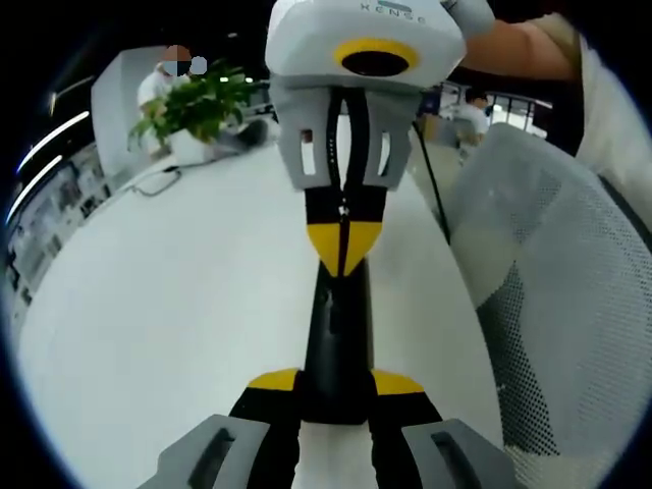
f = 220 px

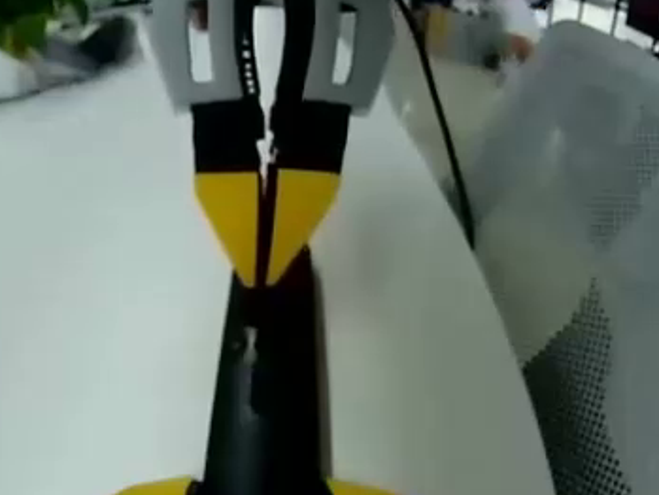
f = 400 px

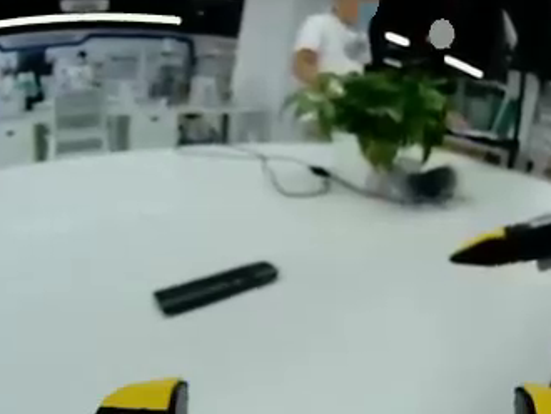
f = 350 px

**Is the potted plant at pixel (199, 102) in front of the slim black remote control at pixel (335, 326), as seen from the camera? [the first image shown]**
No.

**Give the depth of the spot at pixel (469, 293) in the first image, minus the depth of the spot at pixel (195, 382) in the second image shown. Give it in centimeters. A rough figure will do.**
2

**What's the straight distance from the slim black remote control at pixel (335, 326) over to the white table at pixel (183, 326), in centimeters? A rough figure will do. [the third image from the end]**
14

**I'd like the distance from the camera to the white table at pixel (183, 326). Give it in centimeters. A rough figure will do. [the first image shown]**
16

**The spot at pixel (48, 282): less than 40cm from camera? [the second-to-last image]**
Yes.

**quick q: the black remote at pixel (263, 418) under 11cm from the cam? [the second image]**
No.

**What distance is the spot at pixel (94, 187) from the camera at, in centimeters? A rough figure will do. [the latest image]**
73

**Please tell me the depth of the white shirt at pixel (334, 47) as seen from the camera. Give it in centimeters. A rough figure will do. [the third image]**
154

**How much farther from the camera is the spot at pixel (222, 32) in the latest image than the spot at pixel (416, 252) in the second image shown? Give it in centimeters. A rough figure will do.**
405

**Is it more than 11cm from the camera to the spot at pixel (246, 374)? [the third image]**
Yes.

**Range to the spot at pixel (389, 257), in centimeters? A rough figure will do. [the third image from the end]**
22

